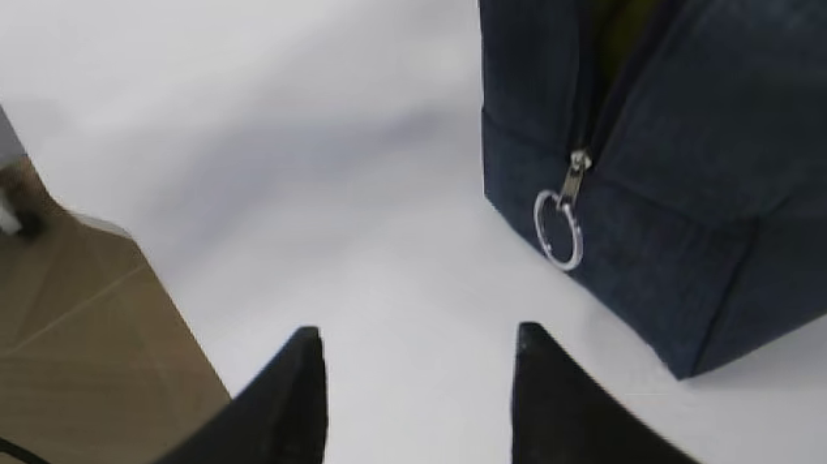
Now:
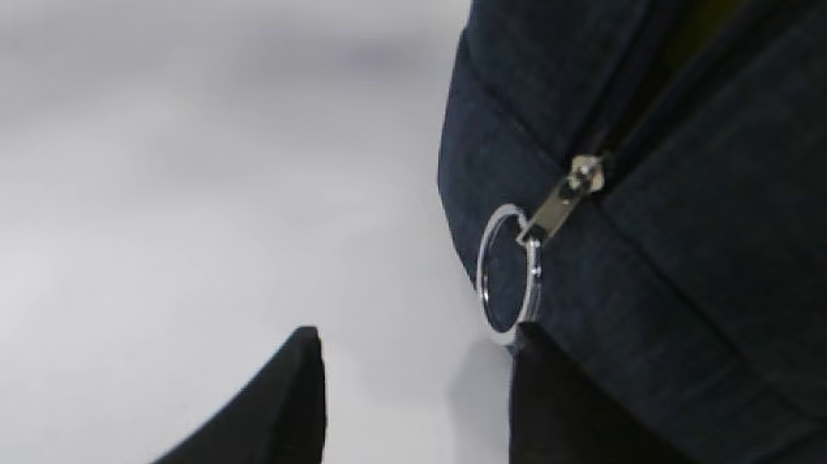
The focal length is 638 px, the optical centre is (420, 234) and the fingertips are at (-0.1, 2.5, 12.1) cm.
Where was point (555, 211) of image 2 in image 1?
[572, 185]
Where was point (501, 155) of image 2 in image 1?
[528, 166]
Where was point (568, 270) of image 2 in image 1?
[589, 213]
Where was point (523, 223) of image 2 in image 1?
[556, 197]
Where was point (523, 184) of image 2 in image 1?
[547, 177]
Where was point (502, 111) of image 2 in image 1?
[521, 142]
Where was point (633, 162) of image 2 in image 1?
[602, 144]
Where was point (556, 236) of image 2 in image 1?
[577, 198]
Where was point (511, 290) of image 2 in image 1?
[563, 238]
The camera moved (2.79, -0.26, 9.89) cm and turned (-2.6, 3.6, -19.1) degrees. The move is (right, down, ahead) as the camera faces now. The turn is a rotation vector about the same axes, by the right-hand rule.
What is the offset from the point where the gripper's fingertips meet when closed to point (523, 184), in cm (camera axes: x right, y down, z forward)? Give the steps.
In image 1: (547, 177)
Lens distortion: small
Without the rotation = (547, 177) rotated by (2.6, -3.6, 19.1) degrees = (523, 187)
Disparity in y = 187 - 184 = 3 px, too small to triangulate
Depth by eye ≈ 14.5 cm
Right of the camera = (x - centre x) · depth / focal length = (523 - 420) · 14.5 / 638 = 2.3 cm
Down from the camera = (y - centre y) · depth / focal length = (184 - 234) · 14.5 / 638 = -1.1 cm
From the fingertips = (right, down, depth) - fingertips = (2.3, -1.1, 14.5) - (-0.1, 2.5, 12.1) = (2.4, -3.6, 2.4) cm
Between the fingers? no
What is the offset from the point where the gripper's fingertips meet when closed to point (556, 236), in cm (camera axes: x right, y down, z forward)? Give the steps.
In image 1: (577, 198)
Lens distortion: too large to triangulate
Depth by eye ≈ 14.4 cm
Right of the camera = (x - centre x) · depth / focal length = (556 - 420) · 14.4 / 638 = 3.1 cm
Down from the camera = (y - centre y) · depth / focal length = (236 - 234) · 14.4 / 638 = 0.0 cm
From the fingertips = (right, down, depth) - fingertips = (3.1, 0.0, 14.4) - (-0.1, 2.5, 12.1) = (3.2, -2.5, 2.3) cm
Between the fingers? no
